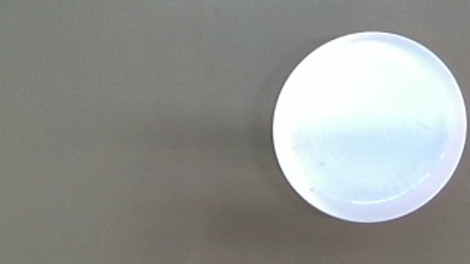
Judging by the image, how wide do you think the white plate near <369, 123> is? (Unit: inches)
approx. 7.3in
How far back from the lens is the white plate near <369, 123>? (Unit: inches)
approx. 22.1in
